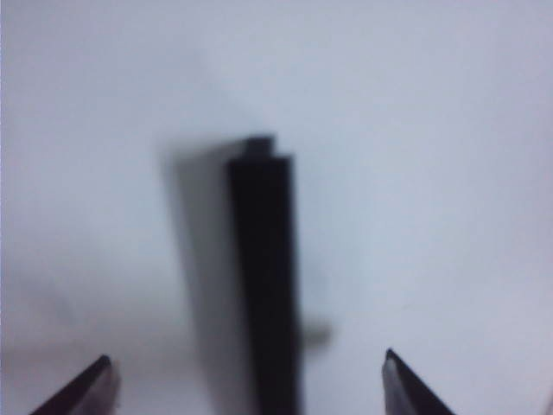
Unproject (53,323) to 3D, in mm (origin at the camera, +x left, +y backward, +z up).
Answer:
(66, -113, -33)

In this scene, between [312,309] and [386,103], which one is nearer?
[386,103]

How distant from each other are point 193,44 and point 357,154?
0.042m

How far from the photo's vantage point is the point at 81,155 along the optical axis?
0.290 ft

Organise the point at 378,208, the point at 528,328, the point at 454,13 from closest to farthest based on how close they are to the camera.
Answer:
the point at 454,13, the point at 378,208, the point at 528,328

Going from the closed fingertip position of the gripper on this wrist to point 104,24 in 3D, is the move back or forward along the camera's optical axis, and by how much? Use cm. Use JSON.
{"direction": "back", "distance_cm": 1.9}

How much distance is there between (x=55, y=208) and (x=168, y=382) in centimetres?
6.7

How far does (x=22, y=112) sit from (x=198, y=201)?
0.135ft

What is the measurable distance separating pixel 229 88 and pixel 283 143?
0.017 metres

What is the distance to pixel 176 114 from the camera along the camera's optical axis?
3.34 inches

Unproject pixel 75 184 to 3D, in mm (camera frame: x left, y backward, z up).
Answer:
(49, -92, 6)

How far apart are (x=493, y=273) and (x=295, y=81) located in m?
0.077

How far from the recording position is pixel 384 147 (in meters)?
0.090

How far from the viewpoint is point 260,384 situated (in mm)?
109

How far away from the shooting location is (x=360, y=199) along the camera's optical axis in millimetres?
97

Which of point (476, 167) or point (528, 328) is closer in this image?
point (476, 167)

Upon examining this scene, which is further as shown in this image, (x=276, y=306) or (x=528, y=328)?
(x=528, y=328)

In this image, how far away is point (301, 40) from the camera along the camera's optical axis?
3.09 inches

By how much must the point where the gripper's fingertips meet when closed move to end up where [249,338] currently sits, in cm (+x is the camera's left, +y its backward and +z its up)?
(0.0, -0.8, 0.4)

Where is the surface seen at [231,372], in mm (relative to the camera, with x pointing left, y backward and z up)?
(17, -126, -52)

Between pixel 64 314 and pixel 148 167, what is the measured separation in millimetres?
54

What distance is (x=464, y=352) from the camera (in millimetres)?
126

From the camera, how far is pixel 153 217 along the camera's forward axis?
97mm

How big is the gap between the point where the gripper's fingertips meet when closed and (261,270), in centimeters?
2.5

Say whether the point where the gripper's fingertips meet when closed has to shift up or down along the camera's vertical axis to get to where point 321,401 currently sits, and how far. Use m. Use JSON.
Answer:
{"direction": "down", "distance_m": 0.028}

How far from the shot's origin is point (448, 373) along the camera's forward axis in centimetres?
13.1

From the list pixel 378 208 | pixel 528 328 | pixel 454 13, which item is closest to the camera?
pixel 454 13
